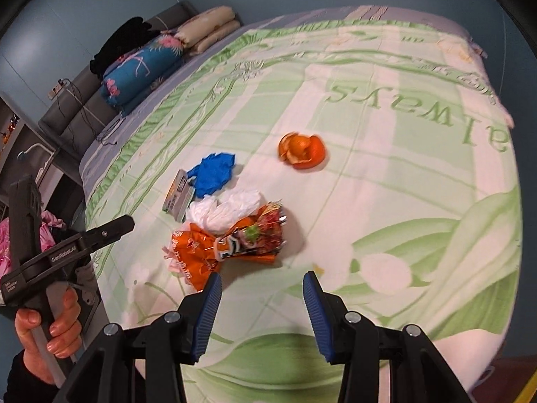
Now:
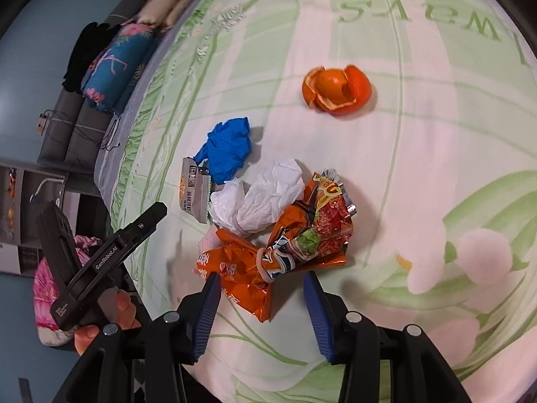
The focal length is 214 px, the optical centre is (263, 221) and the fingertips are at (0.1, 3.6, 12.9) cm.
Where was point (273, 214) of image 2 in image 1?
[233, 221]
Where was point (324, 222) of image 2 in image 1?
[264, 221]
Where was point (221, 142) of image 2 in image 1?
[211, 166]
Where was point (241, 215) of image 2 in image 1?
[210, 218]
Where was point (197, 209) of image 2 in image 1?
[177, 210]
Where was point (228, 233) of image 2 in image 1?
[197, 226]
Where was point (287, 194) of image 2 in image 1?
[246, 209]
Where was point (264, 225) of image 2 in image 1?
[224, 228]
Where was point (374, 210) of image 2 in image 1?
[303, 233]
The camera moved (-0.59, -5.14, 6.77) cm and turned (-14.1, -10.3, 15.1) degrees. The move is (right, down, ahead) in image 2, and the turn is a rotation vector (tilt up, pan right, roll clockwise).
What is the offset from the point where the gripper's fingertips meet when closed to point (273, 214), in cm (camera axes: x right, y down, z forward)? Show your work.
Match in image 1: (233, 221)
Lens distortion: small
Corrected for the turn = (233, 221) rotated by (14.1, 10.3, -15.1) degrees = (265, 171)
Disparity in y = 171 - 214 = -43 px
Pixels from centre = 171 - 221 = -50 px
Depth = (focal length * move down - pixels from centre * move ahead) / disparity = (214 * (-5.14) - (-50) * 6.77) / (-43) = (-1099.96 - (-338.5)) / (-43) = -761.46 / (-43) = 17.7 cm
Right of the camera = (x - centre x) * depth / focal length = (273 - 263) * 17.7 / 214 = 0.8 cm
Down from the camera = (y - centre y) * depth / focal length = (214 - 221) * 17.7 / 214 = -0.6 cm
From the fingertips = (right, down, depth) - fingertips = (0.8, -0.6, 17.7) - (0.1, 3.6, 12.9) = (0.7, -4.2, 4.8) cm
Between the fingers? no
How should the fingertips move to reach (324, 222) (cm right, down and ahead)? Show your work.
Match in image 1: (264, 221)
Lens distortion: small
Corrected for the turn = (264, 221) rotated by (14.1, 10.3, -15.1) degrees = (296, 162)
Disparity in y = 162 - 222 = -60 px
Pixels from centre = 162 - 221 = -59 px
Depth = (focal length * move down - pixels from centre * move ahead) / disparity = (214 * (-5.14) - (-59) * 6.77) / (-60) = (-1099.96 - (-399.43)) / (-60) = -700.53 / (-60) = 11.7 cm
Right of the camera ≈ 3.5 cm
Down from the camera ≈ 0.0 cm
From the fingertips = (right, down, depth) - fingertips = (3.5, 0.0, 11.7) - (0.1, 3.6, 12.9) = (3.4, -3.6, -1.2) cm
Between the fingers? no
